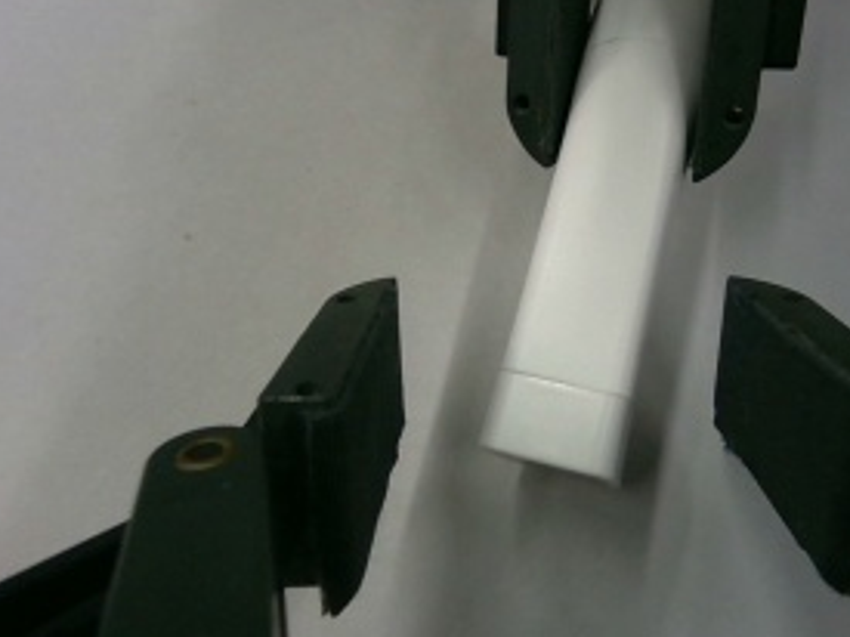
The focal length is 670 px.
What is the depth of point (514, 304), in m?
0.136
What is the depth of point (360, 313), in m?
0.084
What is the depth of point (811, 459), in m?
0.074
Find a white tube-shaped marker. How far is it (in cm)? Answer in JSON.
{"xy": [557, 412], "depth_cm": 9.7}
